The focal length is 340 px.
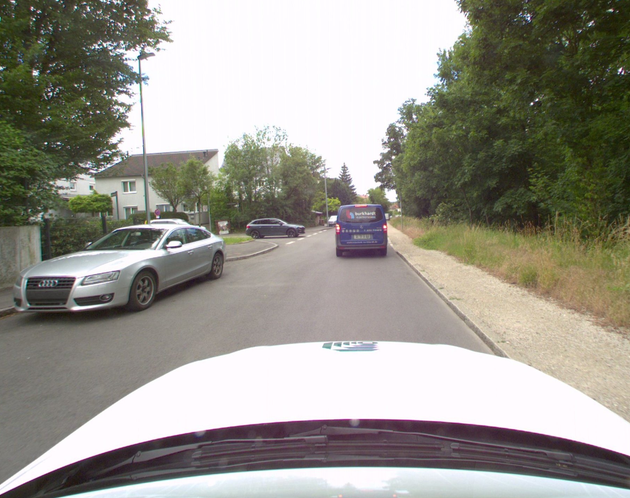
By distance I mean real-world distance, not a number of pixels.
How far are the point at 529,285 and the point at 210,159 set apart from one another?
133 ft

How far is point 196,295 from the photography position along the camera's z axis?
7.04 metres

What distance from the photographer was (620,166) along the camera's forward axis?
36.6 feet

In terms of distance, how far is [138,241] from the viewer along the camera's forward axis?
801cm

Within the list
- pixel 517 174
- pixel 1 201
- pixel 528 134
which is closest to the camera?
pixel 1 201

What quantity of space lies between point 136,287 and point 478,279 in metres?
6.25

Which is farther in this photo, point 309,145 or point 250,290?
point 309,145

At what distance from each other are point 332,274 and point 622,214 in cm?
1070

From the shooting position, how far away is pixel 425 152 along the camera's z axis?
65.9 feet

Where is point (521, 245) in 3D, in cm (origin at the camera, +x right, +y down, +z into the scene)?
(528, -8, 826)

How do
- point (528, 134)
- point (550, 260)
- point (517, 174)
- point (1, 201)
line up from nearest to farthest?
1. point (550, 260)
2. point (1, 201)
3. point (528, 134)
4. point (517, 174)

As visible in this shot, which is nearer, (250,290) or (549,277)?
(549,277)

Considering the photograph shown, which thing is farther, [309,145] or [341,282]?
[309,145]

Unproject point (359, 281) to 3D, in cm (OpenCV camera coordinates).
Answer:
(100, 70, 753)

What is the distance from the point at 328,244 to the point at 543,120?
11536 mm

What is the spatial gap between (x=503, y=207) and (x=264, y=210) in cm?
2464

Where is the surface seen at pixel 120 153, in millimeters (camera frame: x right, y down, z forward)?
(-6279, -3121, 11466)

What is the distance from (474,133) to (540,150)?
11.2 ft

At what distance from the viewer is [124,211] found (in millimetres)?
38645

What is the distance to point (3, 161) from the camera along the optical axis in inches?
302

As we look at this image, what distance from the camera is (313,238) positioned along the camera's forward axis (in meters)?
22.4

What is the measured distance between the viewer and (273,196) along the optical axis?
116ft

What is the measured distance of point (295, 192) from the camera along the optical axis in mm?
39550
